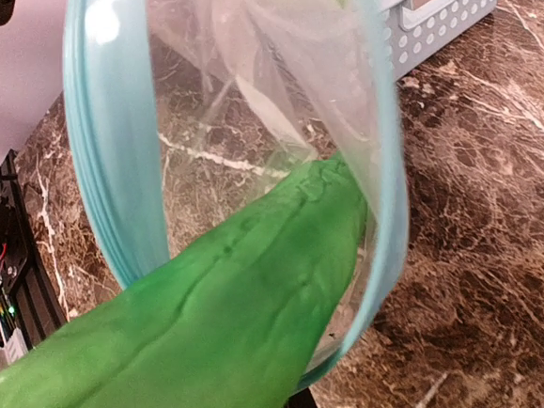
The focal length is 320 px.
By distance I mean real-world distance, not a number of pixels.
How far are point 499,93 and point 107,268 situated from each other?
1.100ft

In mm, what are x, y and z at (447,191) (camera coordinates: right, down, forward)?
(105, -8, 172)

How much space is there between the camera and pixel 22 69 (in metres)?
0.39

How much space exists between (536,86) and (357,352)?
223mm

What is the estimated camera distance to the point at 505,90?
18.0 cm

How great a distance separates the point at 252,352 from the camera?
65 mm

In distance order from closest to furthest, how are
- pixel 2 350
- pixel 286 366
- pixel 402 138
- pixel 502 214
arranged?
pixel 286 366 < pixel 502 214 < pixel 402 138 < pixel 2 350

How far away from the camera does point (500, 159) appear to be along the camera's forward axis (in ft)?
0.54

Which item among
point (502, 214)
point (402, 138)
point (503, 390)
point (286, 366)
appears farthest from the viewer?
point (402, 138)

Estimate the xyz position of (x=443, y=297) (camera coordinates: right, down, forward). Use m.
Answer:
(0.093, 0.050, 0.152)

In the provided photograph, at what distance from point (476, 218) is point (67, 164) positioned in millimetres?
410

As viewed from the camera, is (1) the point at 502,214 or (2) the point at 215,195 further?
(2) the point at 215,195

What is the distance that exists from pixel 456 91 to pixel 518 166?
2.74 inches

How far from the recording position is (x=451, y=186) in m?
0.17

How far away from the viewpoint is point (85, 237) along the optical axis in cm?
27.1

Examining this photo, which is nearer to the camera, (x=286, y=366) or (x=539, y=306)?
(x=286, y=366)

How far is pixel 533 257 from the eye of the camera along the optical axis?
0.14 m

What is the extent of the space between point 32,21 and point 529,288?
26.46 inches

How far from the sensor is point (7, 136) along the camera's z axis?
0.44 meters

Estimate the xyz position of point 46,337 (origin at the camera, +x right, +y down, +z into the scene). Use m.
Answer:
(-0.222, 0.131, 0.245)

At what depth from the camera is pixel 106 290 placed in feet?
0.77

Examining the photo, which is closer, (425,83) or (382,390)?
(382,390)

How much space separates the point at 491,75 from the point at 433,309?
6.83 inches
